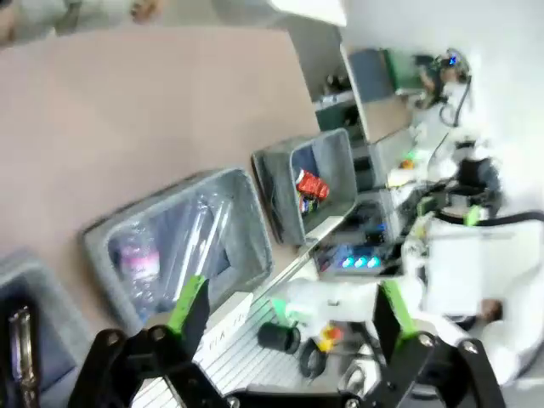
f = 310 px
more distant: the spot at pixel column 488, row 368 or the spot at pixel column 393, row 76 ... The spot at pixel column 393, row 76.
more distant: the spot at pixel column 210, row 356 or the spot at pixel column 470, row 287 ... The spot at pixel column 470, row 287.
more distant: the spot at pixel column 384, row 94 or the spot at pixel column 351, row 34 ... The spot at pixel column 351, row 34.
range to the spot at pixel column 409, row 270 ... 1.83 m.
